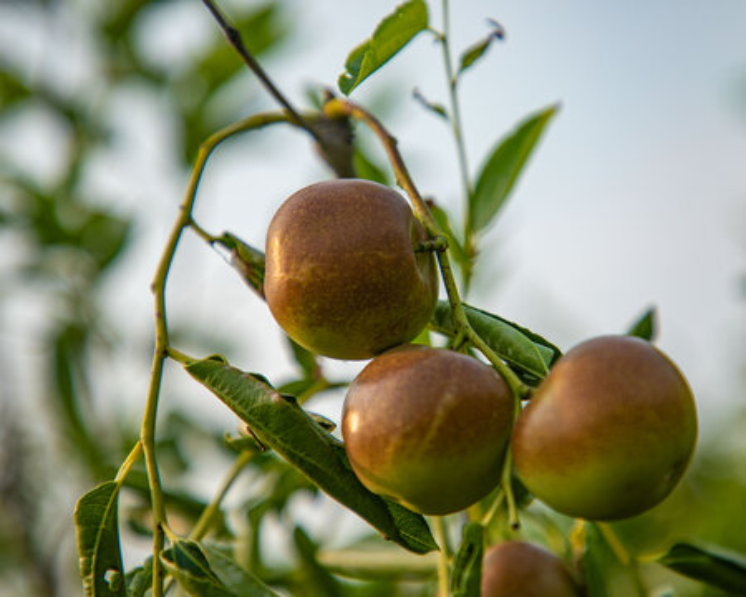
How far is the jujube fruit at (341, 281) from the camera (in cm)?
64.2
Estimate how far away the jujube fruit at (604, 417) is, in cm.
62.0
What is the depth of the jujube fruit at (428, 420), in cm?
62.7
